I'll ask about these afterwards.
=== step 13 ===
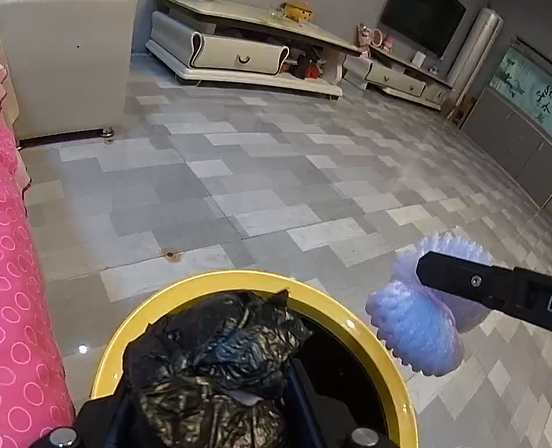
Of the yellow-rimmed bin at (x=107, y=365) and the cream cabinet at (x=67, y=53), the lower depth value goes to the yellow-rimmed bin.
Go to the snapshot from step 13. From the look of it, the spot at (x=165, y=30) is 1.9 m from the camera.
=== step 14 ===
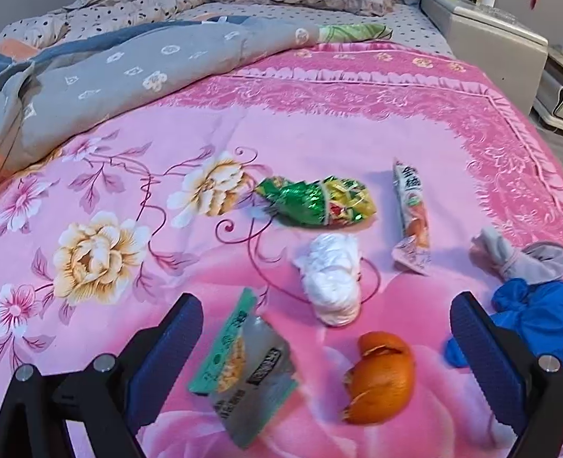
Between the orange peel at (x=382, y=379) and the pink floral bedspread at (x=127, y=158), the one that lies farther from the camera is the pink floral bedspread.
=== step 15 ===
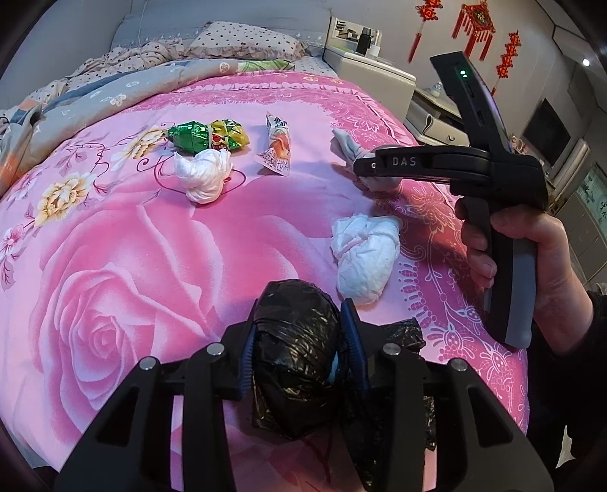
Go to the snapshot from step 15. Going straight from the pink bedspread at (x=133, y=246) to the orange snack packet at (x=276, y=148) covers 0.2 m.
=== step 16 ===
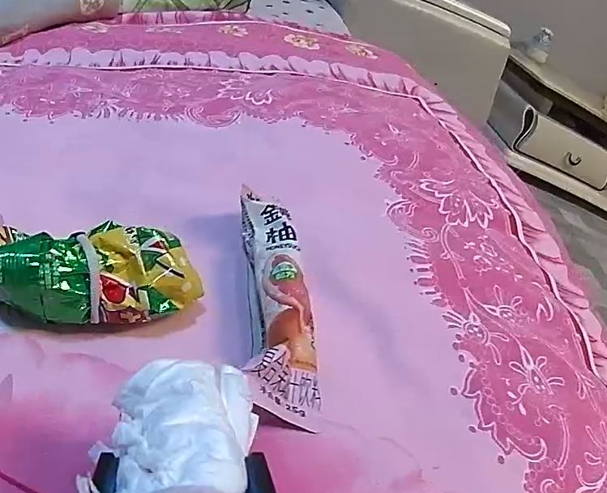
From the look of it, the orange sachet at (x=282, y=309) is 0.2 m from the camera.
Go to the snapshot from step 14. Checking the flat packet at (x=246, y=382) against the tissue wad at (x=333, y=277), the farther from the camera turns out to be the tissue wad.
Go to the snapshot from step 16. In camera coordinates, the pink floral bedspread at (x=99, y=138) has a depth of 0.3 m.
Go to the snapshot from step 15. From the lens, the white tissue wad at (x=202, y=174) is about 0.2 m away.
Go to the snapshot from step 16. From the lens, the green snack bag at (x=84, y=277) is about 0.2 m away.
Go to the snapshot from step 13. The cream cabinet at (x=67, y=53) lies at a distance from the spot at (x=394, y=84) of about 3.4 m.
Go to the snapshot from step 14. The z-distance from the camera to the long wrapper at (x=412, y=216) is 0.3 m.
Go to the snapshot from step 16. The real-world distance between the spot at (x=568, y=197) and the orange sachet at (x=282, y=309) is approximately 2.3 m.
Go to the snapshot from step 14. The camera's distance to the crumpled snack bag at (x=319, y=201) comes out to 0.3 m.
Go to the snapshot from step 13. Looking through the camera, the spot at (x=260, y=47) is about 1.9 m away.
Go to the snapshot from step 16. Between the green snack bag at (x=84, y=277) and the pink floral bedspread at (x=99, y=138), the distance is 0.2 m.
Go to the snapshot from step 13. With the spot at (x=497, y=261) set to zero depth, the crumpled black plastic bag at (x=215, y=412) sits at -1.7 m.
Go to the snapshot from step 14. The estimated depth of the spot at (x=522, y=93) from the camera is 1.0 m.
